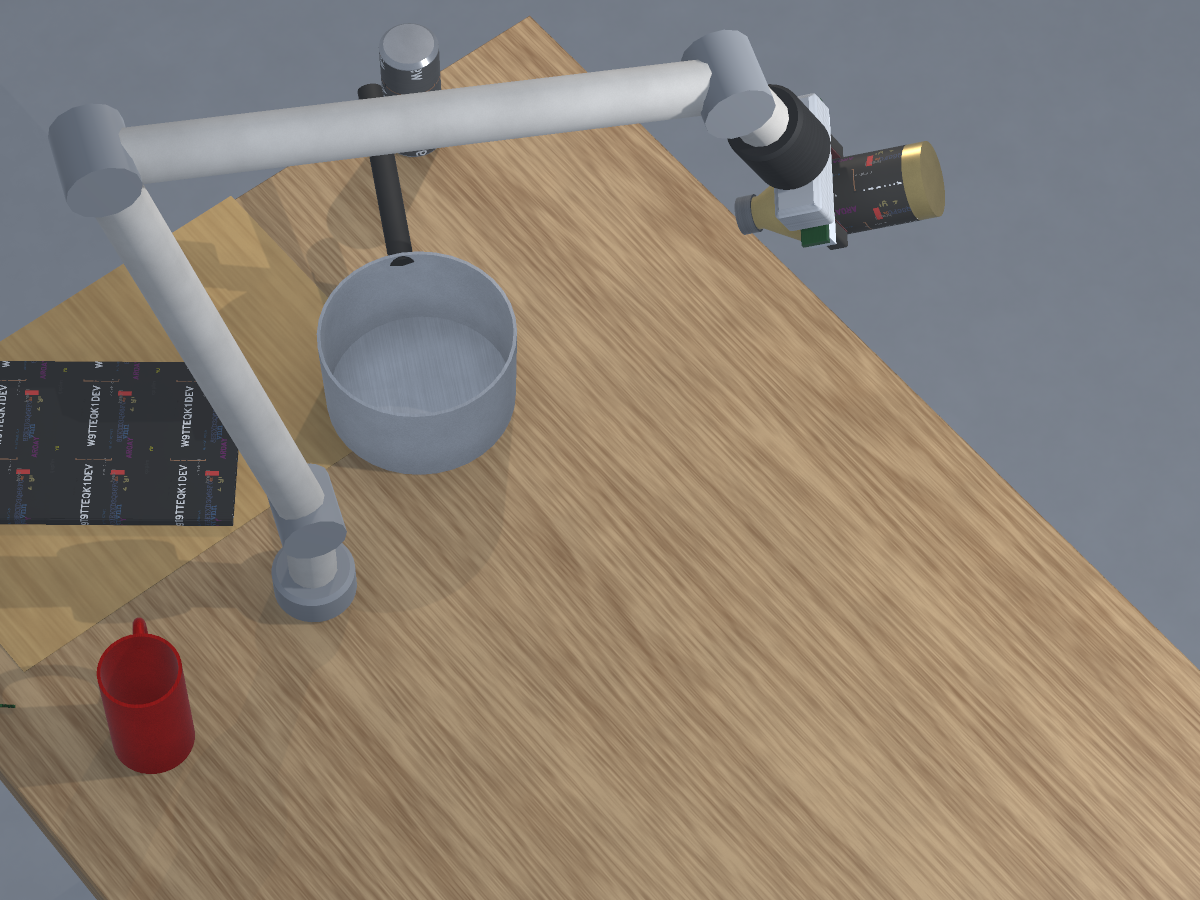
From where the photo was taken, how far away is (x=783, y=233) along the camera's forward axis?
109.60 inches

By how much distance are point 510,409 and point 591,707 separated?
0.29 metres

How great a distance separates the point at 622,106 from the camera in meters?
2.54

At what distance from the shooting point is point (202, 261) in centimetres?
320.3

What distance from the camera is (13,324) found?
4.05m

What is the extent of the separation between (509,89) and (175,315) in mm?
301

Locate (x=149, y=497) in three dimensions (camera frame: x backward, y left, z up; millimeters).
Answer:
(-3059, 384, -40)

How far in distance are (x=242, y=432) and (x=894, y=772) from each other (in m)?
0.61

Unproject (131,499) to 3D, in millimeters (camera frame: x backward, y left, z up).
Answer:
(-3058, 399, -42)

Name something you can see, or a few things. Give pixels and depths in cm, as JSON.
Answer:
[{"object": "pot", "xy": [416, 349], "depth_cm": 314.8}]

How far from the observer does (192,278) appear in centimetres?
259.6

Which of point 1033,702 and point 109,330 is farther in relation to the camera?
point 109,330

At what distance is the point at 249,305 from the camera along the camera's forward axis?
3.18m

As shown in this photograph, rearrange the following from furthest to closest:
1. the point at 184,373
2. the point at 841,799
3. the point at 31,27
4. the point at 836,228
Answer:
1. the point at 31,27
2. the point at 184,373
3. the point at 841,799
4. the point at 836,228

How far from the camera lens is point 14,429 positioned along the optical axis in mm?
3096

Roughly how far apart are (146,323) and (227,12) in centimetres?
119.8

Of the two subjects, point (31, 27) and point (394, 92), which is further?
point (31, 27)

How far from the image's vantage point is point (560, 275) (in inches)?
125.88
